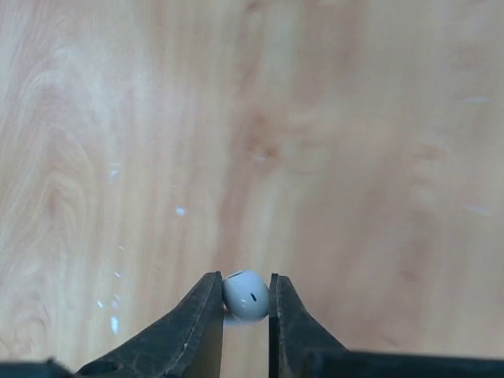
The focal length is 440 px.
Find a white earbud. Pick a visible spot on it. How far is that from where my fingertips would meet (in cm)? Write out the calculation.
Where the fingertips would meet: pixel (239, 288), depth ≈ 14.9 cm
White earbud: pixel (244, 288), depth ≈ 14.2 cm
Forward = object depth - fingertip depth = 14.2 - 14.9 = -0.7 cm
Right of the fingertips ≈ 0.2 cm
Down from the fingertips ≈ -0.1 cm
Straight-line distance = √(forward² + right² + down²) = √((-0.7)² + 0.2² + (-0.1)²) = 0.7 cm
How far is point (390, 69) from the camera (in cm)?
24.8
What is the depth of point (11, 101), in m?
0.22
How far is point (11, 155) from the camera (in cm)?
22.1
